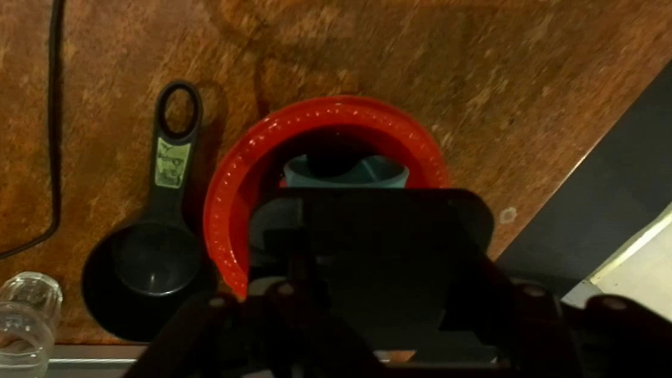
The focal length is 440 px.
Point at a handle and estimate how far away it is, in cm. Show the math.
Location: (170, 154)
Opposite edges: (152, 149), (192, 154)
Size in pixels = √((192 − 152)² + (154 − 149)²) = 40 px
Physical size ≈ 2.1 cm
Depth = focal length × physical size ÷ size in pixels = 440 × 2.1 ÷ 40 = 23.1 cm
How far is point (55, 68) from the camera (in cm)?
23.8
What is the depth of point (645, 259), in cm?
156.9
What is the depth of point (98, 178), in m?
0.27
